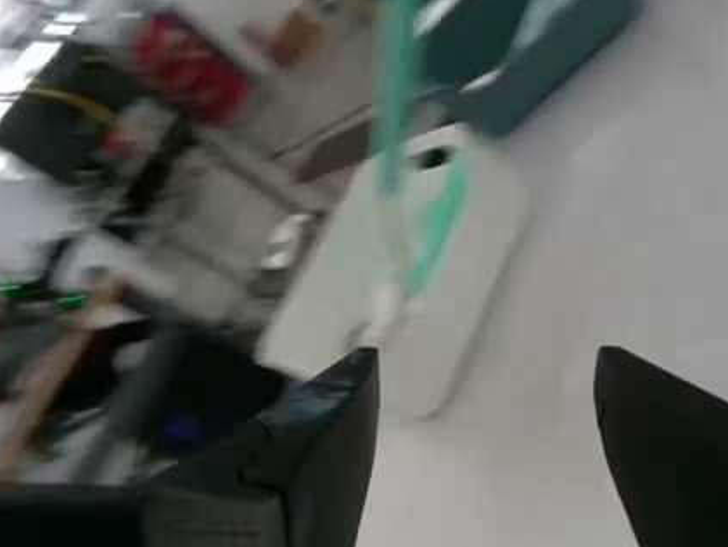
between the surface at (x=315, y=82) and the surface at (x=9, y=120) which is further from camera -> The surface at (x=315, y=82)
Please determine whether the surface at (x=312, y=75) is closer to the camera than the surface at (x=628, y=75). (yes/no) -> No
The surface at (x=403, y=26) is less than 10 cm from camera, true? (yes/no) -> No
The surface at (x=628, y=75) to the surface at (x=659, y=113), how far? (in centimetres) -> About 6.4 cm
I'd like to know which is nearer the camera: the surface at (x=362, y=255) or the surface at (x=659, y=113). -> The surface at (x=659, y=113)
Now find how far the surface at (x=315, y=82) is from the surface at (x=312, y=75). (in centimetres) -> About 5.7 cm
